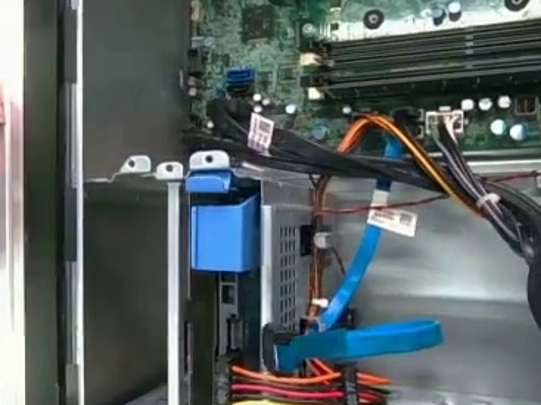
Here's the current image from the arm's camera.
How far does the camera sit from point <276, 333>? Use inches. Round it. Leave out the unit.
9
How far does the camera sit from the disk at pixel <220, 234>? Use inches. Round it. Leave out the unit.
9
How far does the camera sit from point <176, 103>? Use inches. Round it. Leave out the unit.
15
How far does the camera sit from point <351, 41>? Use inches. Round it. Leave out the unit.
14
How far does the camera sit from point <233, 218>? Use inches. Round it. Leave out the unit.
9
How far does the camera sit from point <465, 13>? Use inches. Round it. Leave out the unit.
14
